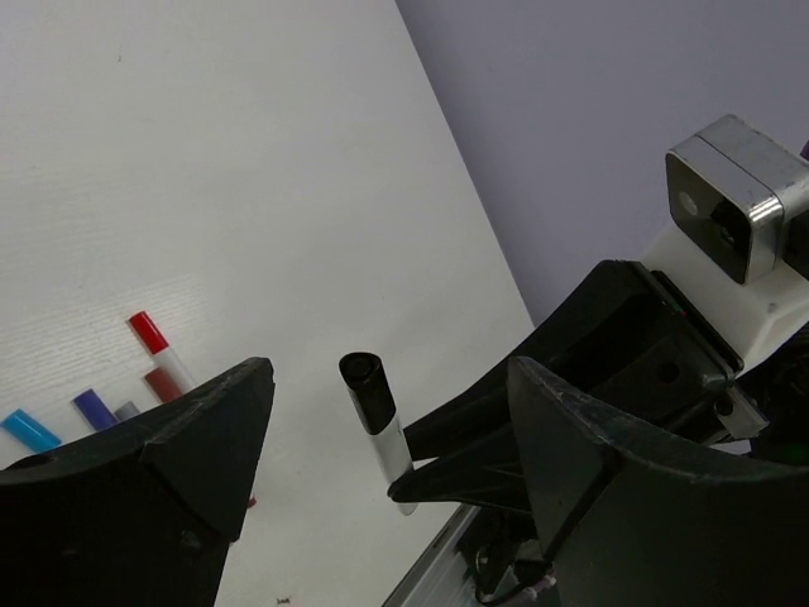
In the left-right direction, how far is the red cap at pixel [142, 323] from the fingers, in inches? Around 7.0 in left.
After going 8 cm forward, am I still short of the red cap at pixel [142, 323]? Yes.
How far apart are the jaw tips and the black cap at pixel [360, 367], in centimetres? 1.1 cm away.
